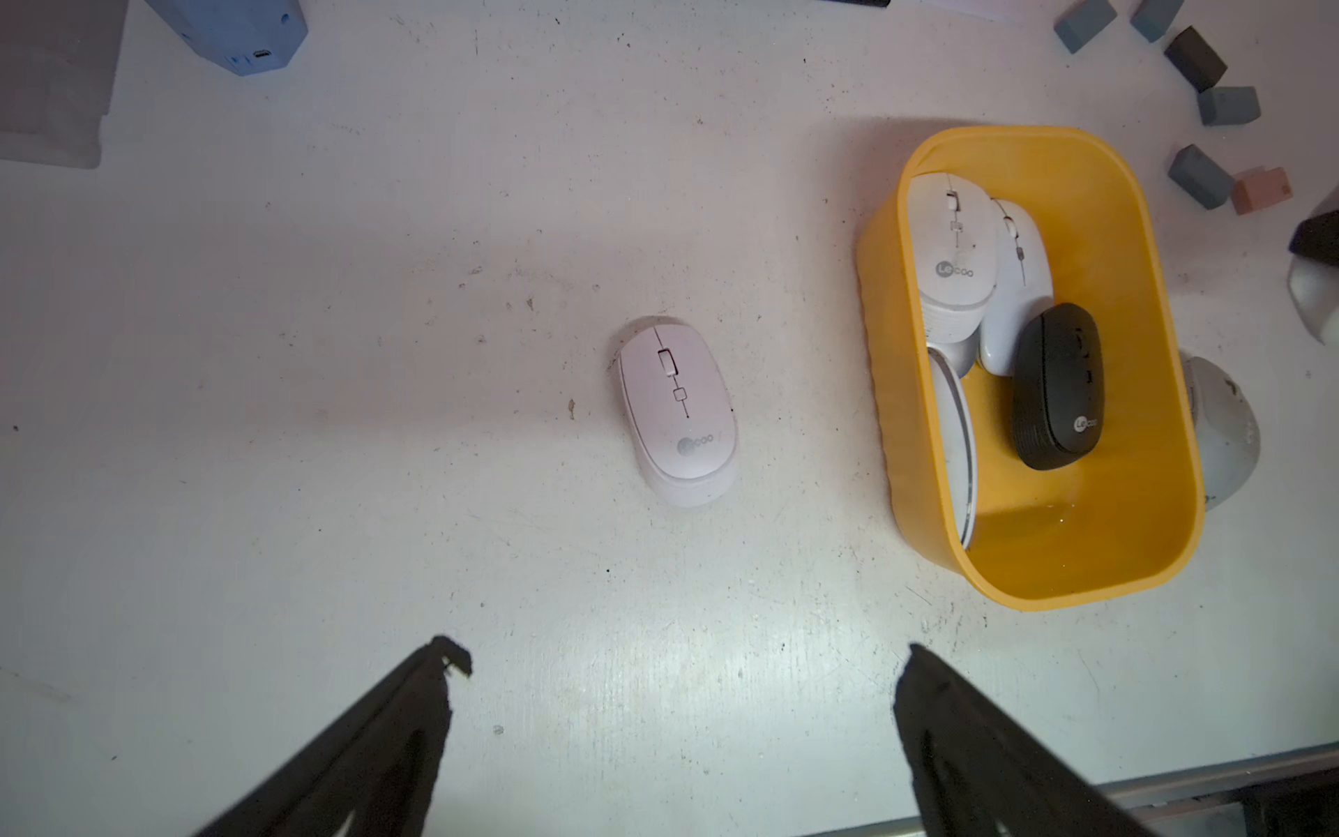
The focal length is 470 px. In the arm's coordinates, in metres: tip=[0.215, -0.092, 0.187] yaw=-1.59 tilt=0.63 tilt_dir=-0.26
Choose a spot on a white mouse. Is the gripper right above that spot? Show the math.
White mouse: at (676, 399)
Where the gripper would land: (618, 553)
Offset right in the image ≈ 0.029 m
Offset up in the image ≈ 0.079 m
Image right, in the arm's axes = (cos(yaw), sin(yaw)) = (cos(-1.59), sin(-1.59)) = (-0.019, -1.000)
Image up, in the arm's axes = (-sin(yaw), cos(yaw)) = (1.000, -0.019)
Move = offset right × image right + offset up × image up = 0.029 × (-0.019, -1.000) + 0.079 × (1.000, -0.019) = (0.078, -0.031) m
Goal = tip + move = (0.215, -0.092) + (0.078, -0.031) = (0.293, -0.123) m
Distance to move = √(0.078² + (-0.031)²) = 0.084 m
Lined up (within 0.02 m)? 0.084 ≥ 0.02, so no
